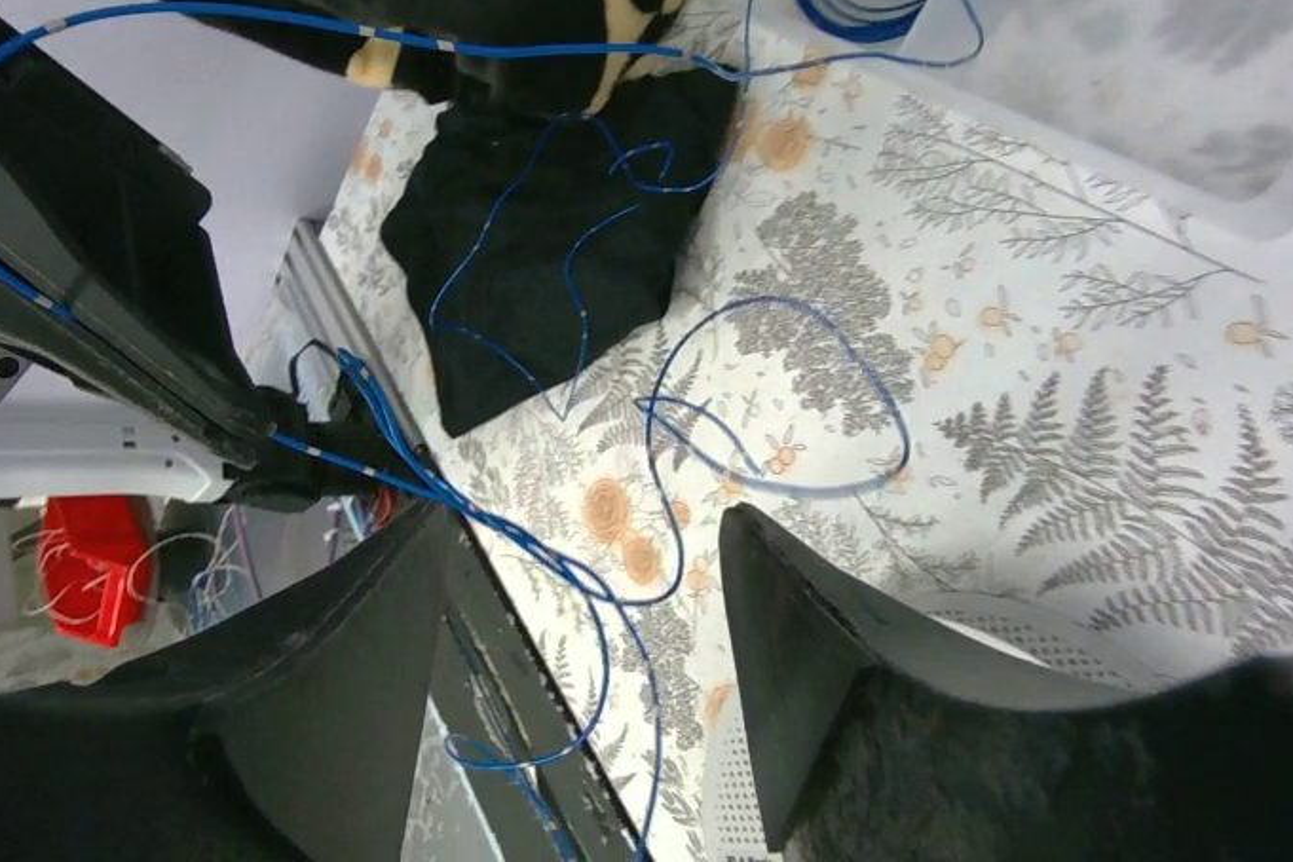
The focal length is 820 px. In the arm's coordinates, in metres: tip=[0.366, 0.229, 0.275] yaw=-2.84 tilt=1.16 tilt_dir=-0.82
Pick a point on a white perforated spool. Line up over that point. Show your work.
White perforated spool: pixel (1081, 654)
Going straight down, the gripper lands at: (1053, 499)
Error right in the image ≈ 0.008 m
Error up in the image ≈ -0.062 m
Image right, in the arm's axes = (cos(yaw), sin(yaw)) = (cos(-2.84), sin(-2.84)) = (-0.955, -0.297)
Image up, in the arm's axes = (-sin(yaw), cos(yaw)) = (0.297, -0.955)
Move = error right × image right + error up × image up = 0.008 × (-0.955, -0.297) + (-0.062) × (0.297, -0.955) = (-0.026, 0.057) m
Goal = tip + move = (0.366, 0.229) + (-0.026, 0.057) = (0.340, 0.286) m
Distance to move = √((-0.026)² + 0.057²) = 0.063 m
Lined up to begin with (within 0.02 m)? 0.063 ≥ 0.02, so no
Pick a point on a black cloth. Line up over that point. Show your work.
Black cloth: pixel (511, 302)
Going straight down, the gripper lands at: (1053, 499)
Error right in the image ≈ -0.317 m
Error up in the image ≈ 0.132 m
Image right, in the arm's axes = (cos(yaw), sin(yaw)) = (cos(-2.84), sin(-2.84)) = (-0.955, -0.297)
Image up, in the arm's axes = (-sin(yaw), cos(yaw)) = (0.297, -0.955)
Move = error right × image right + error up × image up = -0.317 × (-0.955, -0.297) + 0.132 × (0.297, -0.955) = (0.342, -0.032) m
Goal = tip + move = (0.366, 0.229) + (0.342, -0.032) = (0.708, 0.197) m
Distance to move = √(0.342² + (-0.032)²) = 0.343 m
Lined up to begin with (within 0.02 m)? 0.343 ≥ 0.02, so no
